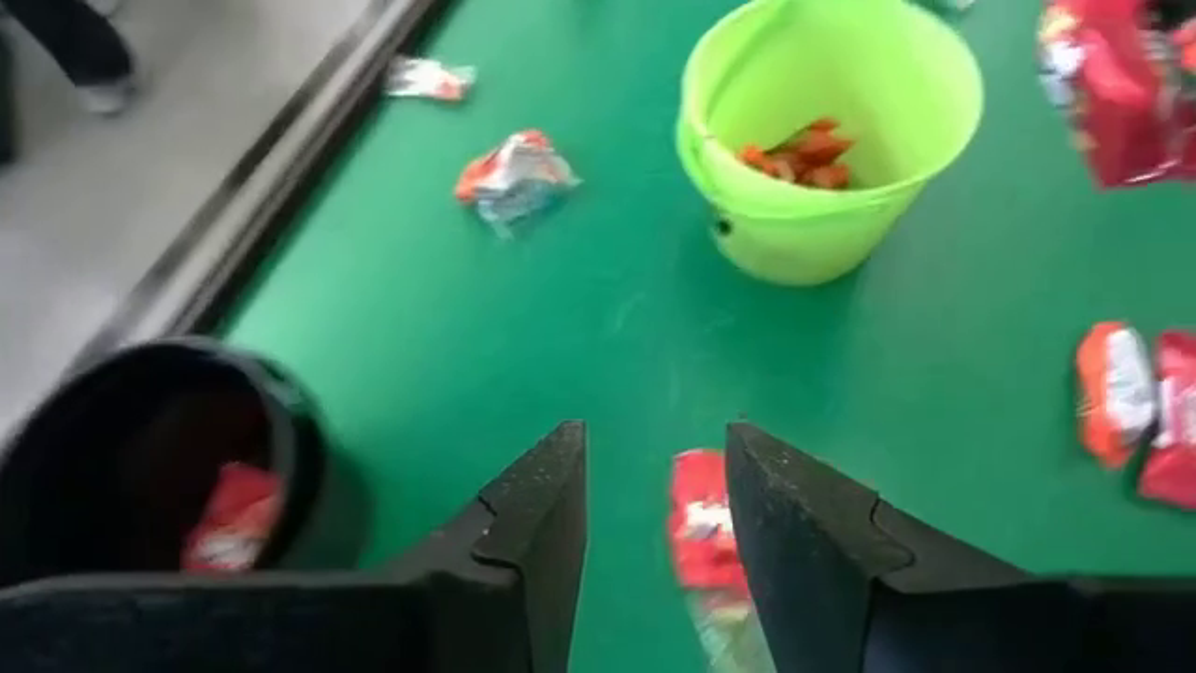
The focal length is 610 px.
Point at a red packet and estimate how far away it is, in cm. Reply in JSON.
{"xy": [1168, 473], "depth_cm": 31.0}
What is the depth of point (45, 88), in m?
1.881
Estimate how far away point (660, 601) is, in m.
0.323
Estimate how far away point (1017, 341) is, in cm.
35.9
